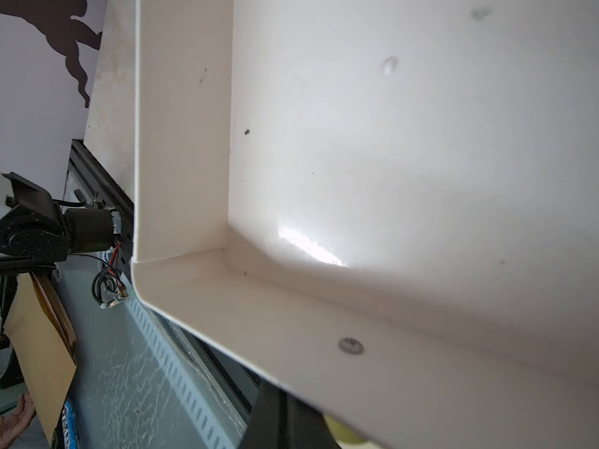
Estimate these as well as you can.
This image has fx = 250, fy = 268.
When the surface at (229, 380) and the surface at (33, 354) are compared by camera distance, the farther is the surface at (33, 354).
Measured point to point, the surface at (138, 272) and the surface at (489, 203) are 16 centimeters apart.
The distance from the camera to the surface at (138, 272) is 13 centimeters.
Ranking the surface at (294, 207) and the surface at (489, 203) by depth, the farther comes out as the surface at (294, 207).
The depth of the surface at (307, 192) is 12 centimeters.
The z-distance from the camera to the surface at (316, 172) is 12 centimeters.
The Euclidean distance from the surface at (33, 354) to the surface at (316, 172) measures 85 centimeters.
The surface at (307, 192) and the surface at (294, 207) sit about 1 centimeter from each other.
